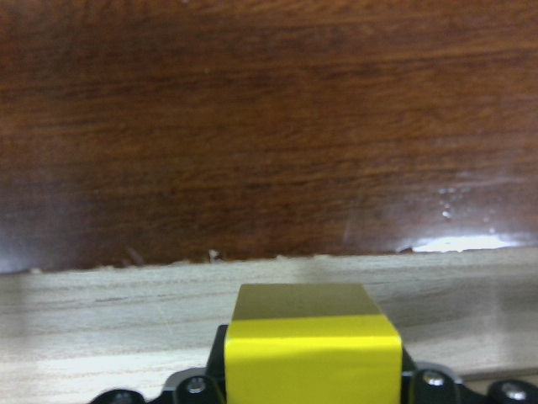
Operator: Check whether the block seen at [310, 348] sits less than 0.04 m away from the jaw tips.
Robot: No.
